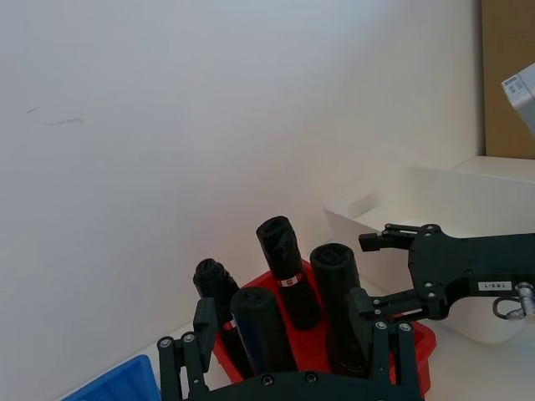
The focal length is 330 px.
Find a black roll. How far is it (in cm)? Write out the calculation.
Pixel: (255, 311)
Endpoints: (242, 339), (283, 324)
Apparent size = √((283 − 242)² + (339 − 324)²) = 44 px
Actual size ≈ 3.8 cm
Distance from the camera = focal length × actual size ÷ apparent size = 330 × 3.8 ÷ 44 = 28.5 cm
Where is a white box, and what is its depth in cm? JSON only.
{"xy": [472, 205], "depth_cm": 50.3}
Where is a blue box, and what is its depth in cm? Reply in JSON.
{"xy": [130, 382], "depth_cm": 38.9}
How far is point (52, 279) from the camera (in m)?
0.434
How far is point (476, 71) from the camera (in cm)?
78.8
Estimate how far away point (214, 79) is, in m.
0.493
